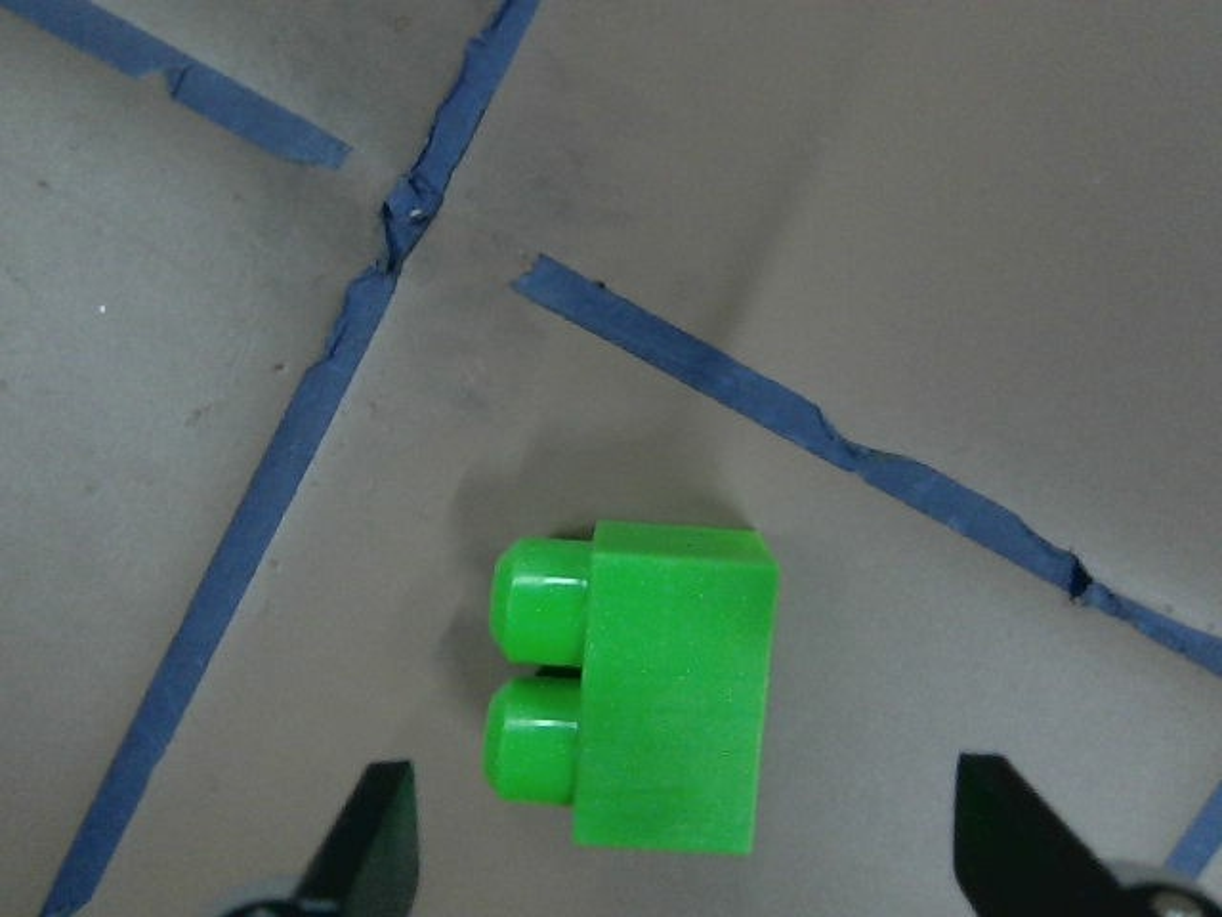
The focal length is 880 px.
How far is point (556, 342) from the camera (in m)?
0.20
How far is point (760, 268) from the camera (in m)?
0.20
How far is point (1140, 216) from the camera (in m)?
0.19
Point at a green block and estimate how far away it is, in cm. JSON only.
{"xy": [659, 610], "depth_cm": 17.3}
